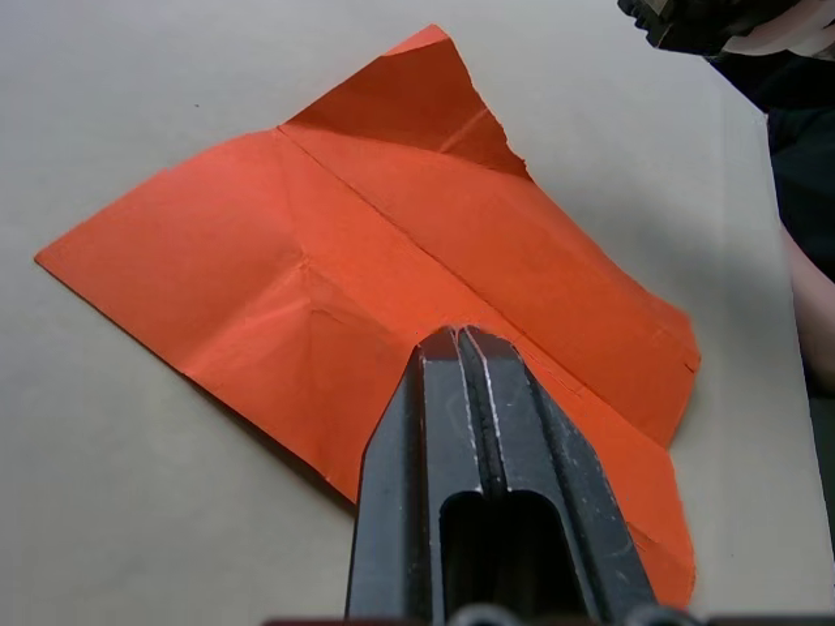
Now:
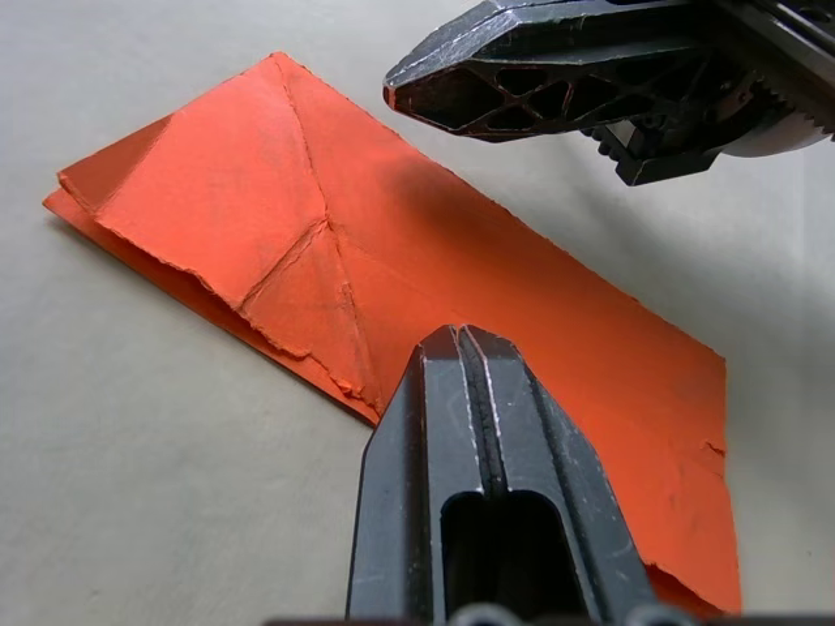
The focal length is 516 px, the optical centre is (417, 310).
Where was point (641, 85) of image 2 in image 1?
moved
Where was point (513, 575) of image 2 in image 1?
on the gripper
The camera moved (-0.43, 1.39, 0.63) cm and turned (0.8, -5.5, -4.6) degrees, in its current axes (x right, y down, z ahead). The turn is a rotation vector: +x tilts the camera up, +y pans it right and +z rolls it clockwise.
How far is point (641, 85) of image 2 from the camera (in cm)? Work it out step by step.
In image 1: it moved, so can't triangulate
Estimated depth ≈ 11.4 cm
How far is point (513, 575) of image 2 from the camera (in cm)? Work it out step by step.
In image 1: it moves with the camera, so can't triangulate
Estimated depth ≈ 6.0 cm
